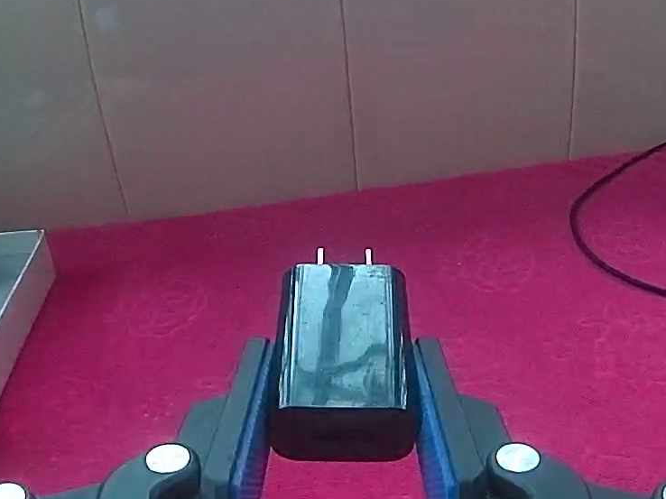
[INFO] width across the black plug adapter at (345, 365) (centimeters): 2.7
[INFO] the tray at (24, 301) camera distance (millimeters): 323
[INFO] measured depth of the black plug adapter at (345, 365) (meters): 0.108
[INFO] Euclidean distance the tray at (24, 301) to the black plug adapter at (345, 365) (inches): 11.9
